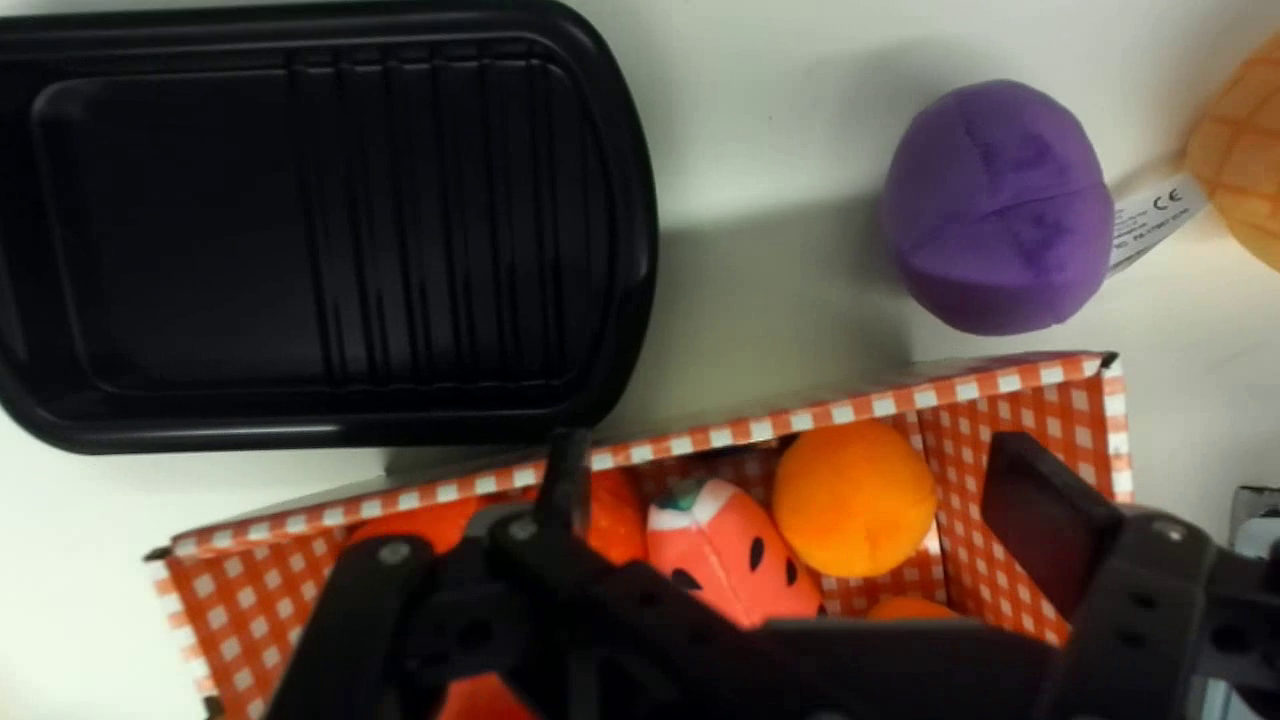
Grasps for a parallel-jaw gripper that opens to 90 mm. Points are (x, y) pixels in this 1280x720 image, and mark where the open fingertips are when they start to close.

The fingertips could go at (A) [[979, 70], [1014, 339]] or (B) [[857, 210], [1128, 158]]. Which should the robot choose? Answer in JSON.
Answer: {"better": "B", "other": "blocked"}

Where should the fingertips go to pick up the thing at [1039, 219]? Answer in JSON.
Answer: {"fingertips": [[861, 215], [1126, 231]]}

